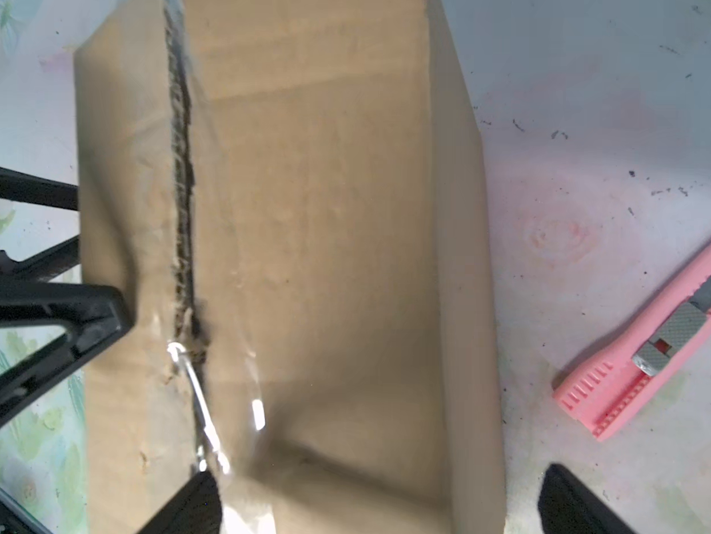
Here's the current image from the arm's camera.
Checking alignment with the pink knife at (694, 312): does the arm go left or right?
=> right
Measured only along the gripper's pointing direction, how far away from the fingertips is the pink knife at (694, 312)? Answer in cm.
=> about 10.8 cm
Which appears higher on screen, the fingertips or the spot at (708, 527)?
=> the fingertips
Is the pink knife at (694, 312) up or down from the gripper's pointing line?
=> down
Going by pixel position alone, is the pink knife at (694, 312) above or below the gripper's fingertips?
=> above
